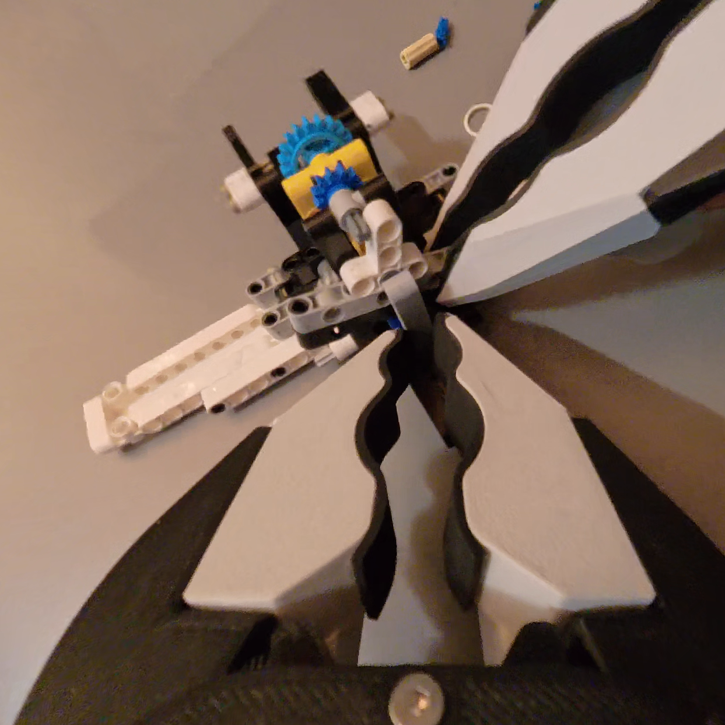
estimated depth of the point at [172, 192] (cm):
22.4
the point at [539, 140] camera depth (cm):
11.9
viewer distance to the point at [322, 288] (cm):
13.5
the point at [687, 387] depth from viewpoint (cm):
13.9
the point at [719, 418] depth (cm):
13.3
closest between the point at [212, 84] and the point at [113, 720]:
point at [113, 720]
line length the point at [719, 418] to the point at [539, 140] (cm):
10.1
